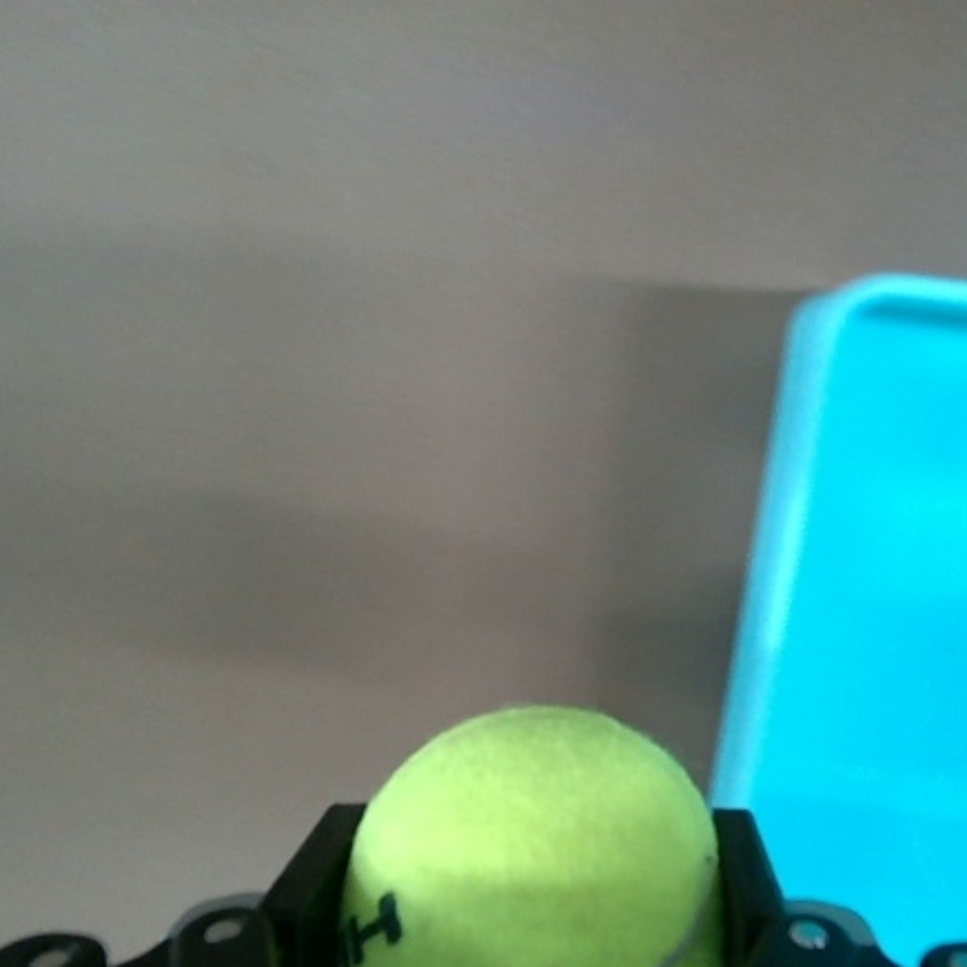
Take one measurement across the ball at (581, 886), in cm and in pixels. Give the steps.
True size ~ 5.5 cm
Edges: (347, 886), (717, 886)
Apparent size = 717 - 347 = 370 px
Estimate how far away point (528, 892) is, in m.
0.115
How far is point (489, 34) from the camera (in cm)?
25.4
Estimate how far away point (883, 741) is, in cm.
33.1
